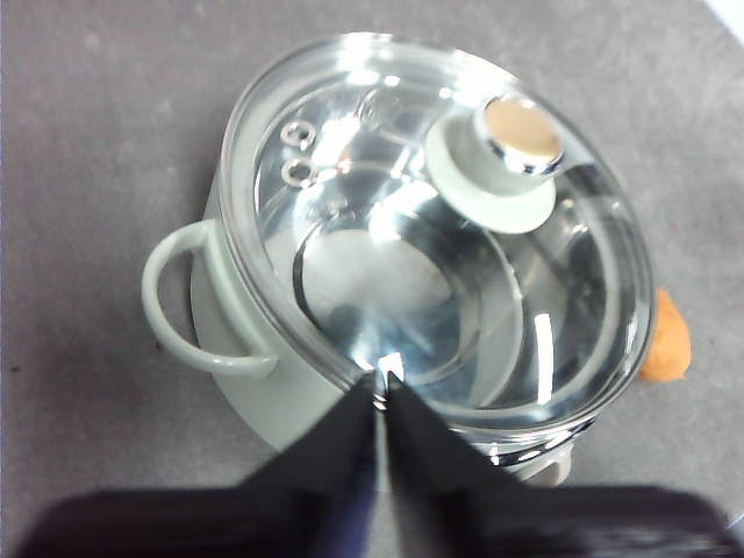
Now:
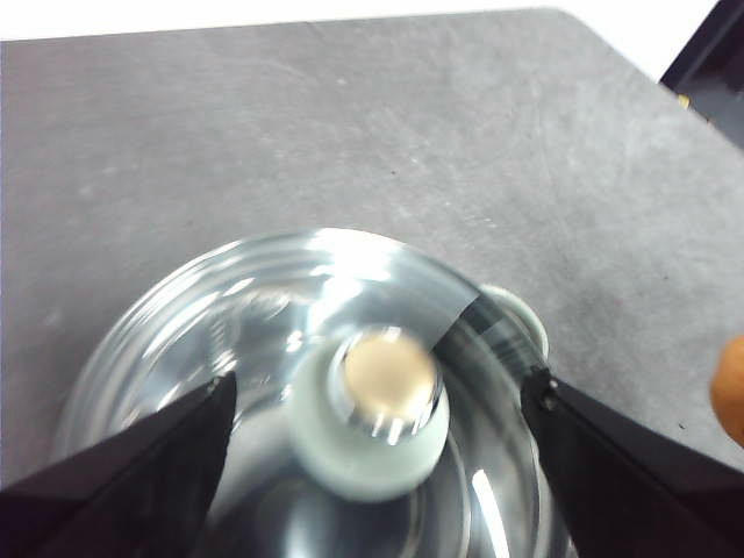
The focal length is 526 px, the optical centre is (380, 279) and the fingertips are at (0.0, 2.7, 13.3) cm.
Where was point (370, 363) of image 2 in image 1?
[507, 117]
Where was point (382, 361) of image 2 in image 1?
[517, 120]
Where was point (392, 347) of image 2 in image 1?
[526, 113]
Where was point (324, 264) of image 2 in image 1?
[449, 88]
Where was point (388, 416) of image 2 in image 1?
[518, 156]
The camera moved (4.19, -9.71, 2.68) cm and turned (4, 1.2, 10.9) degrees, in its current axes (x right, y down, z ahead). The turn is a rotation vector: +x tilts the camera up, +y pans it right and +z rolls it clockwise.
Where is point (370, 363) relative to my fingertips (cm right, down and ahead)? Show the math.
In image 1: (507, 117)
Lens distortion: small
Corrected for the turn = (507, 117) rotated by (-4, -1.2, -10.9) degrees = (464, 137)
Disparity in y = 137 - 363 = -226 px
Pixels from centre = 137 - 279 = -142 px
Depth = (focal length · move down - pixels from centre · move ahead) / disparity = (526 · (-9.71) - (-142) · 2.68) / (-226) = (-5107.46 - (-380.56)) / (-226) = -4726.9 / (-226) = 20.9 cm
Right of the camera = (x - centre x) · depth / focal length = (370 - 380) · 20.9 / 526 = -0.4 cm
Down from the camera = (y - centre y) · depth / focal length = (363 - 279) · 20.9 / 526 = 3.3 cm
From the fingertips = (right, down, depth) - fingertips = (-0.4, 3.3, 20.9) - (0.0, 2.7, 13.3) = (-0.4, 0.6, 7.6) cm
Between the fingers? no
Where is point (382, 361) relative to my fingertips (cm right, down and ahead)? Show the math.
In image 1: (517, 120)
Lens distortion: small
Corrected for the turn = (517, 120) rotated by (-4, -1.2, -10.9) degrees = (475, 138)
Disparity in y = 138 - 361 = -223 px
Pixels from centre = 138 - 279 = -141 px
Depth = (focal length · move down - pixels from centre · move ahead) / disparity = (526 · (-9.71) - (-141) · 2.68) / (-223) = (-5107.46 - (-377.88)) / (-223) = -4729.58 / (-223) = 21.2 cm
Right of the camera = (x - centre x) · depth / focal length = (382 - 380) · 21.2 / 526 = 0.1 cm
Down from the camera = (y - centre y) · depth / focal length = (361 - 279) · 21.2 / 526 = 3.3 cm
From the fingertips = (right, down, depth) - fingertips = (0.1, 3.3, 21.2) - (0.0, 2.7, 13.3) = (0.1, 0.6, 7.9) cm
Between the fingers? no
